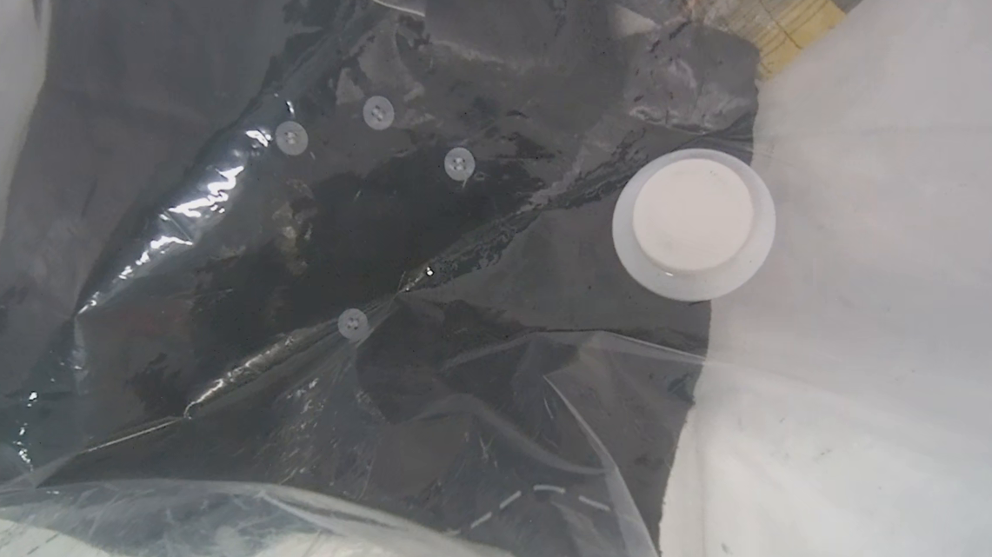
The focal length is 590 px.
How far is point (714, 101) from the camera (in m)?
0.21
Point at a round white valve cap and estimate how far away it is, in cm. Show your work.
Location: (695, 224)
Endpoints: (611, 225), (775, 225)
Apparent size = 775 - 611 = 164 px
True size ≈ 5.8 cm
Depth = focal length * true size / apparent size = 590 * 5.8 / 164 = 20.9 cm
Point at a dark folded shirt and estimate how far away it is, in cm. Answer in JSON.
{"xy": [364, 228], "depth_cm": 21.1}
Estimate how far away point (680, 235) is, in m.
0.20
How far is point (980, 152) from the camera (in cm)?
23.1
